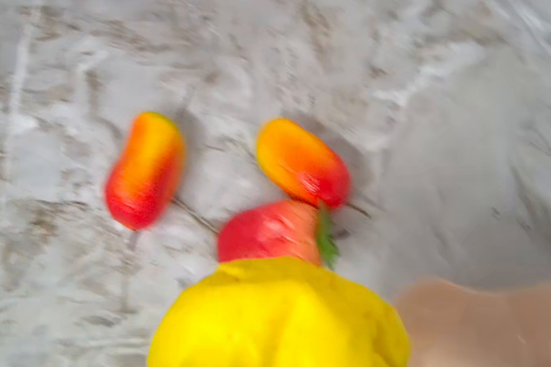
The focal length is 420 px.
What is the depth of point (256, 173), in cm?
32.3
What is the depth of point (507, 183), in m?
0.32
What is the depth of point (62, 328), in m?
0.28
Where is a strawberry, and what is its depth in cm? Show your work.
Position in the image: (280, 229)
Opposite edges: (221, 229), (330, 235)
Span in the image = √((330 - 221)² + (235 - 229)²) = 109 px
Physical span ≈ 7.3 cm
Distance from the camera = focal length · physical span / span in the image = 420 · 7.3 / 109 = 28.1 cm
